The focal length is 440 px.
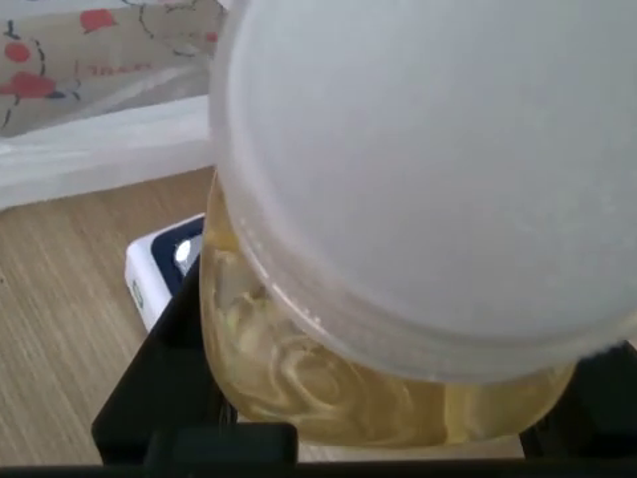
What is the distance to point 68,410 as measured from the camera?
0.852 ft

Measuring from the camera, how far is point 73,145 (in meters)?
0.259

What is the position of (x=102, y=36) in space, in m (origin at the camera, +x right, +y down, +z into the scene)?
(-0.171, -0.161, 0.342)

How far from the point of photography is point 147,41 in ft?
1.200

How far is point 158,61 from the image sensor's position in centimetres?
38.3

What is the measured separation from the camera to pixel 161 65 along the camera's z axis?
38.5cm

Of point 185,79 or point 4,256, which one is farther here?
point 185,79

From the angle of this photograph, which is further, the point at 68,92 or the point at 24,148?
the point at 68,92

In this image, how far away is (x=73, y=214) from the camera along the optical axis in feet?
1.051

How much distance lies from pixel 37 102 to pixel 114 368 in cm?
21.9

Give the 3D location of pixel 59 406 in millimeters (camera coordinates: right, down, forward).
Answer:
(-155, 101, 259)

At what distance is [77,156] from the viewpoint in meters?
0.266

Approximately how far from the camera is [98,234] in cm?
31.8

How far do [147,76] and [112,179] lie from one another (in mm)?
125

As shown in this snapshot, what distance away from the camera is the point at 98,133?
0.260 m

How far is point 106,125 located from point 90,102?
0.391ft

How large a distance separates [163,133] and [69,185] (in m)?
0.086

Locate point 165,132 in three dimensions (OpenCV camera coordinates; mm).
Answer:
(-94, -66, 265)

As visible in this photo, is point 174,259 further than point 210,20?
No

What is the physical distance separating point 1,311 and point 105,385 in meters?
0.082

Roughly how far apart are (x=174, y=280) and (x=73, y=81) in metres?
0.217
